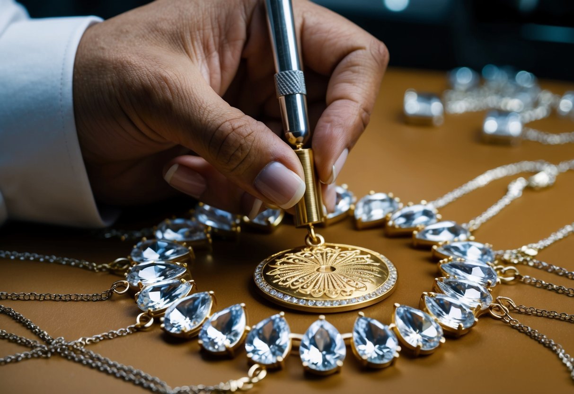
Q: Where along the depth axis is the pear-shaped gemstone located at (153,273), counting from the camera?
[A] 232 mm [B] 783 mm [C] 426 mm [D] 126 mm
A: [A] 232 mm
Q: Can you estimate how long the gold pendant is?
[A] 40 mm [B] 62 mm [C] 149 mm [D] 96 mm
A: [A] 40 mm
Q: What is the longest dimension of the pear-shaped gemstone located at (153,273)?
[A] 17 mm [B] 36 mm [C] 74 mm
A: [A] 17 mm
